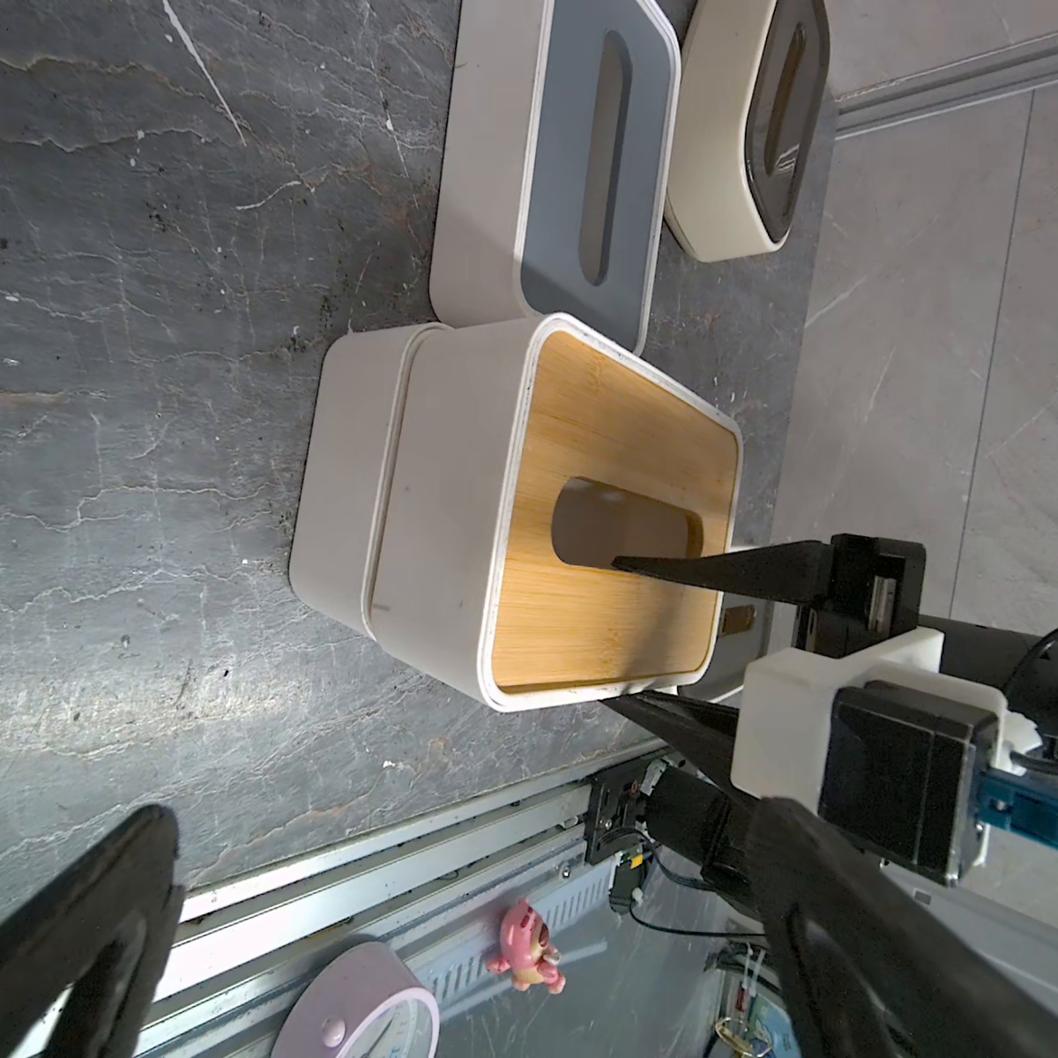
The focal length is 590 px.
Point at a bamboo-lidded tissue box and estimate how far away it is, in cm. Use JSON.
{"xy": [511, 457], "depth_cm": 18.3}
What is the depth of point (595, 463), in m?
0.219
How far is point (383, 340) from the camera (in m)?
0.241
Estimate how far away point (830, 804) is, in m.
0.128
